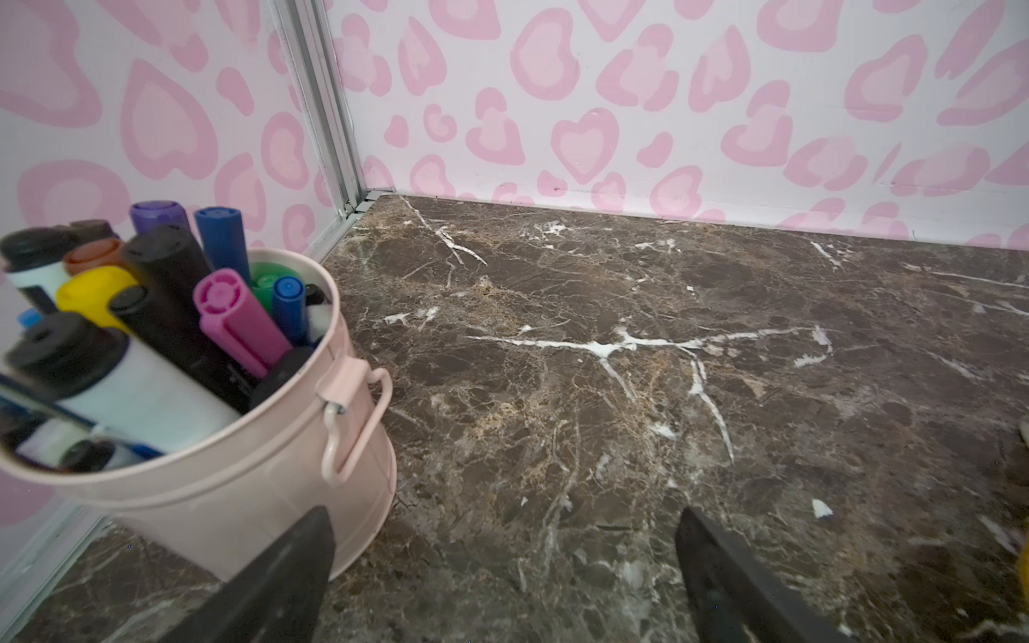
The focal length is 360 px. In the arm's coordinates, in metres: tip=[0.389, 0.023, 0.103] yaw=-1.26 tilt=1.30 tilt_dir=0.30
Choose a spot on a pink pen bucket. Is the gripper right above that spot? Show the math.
Pink pen bucket: at (251, 490)
Going straight down, the gripper lands at: (498, 613)
Offset right in the picture ≈ -0.075 m
Offset up in the picture ≈ 0.012 m
Picture right, in the arm's axes = (cos(yaw), sin(yaw)) = (cos(-1.26), sin(-1.26)) = (0.306, -0.952)
Picture up, in the arm's axes = (-sin(yaw), cos(yaw)) = (0.952, 0.306)
Move = offset right * picture right + offset up * picture up = -0.075 * (0.306, -0.952) + 0.012 * (0.952, 0.306) = (-0.012, 0.075) m
Target = tip + move = (0.389, 0.023) + (-0.012, 0.075) = (0.377, 0.098) m
Length of the move = sqrt((-0.012)^2 + 0.075^2) = 0.076 m
Lined up (within 0.02 m)? 0.076 >= 0.02, so no
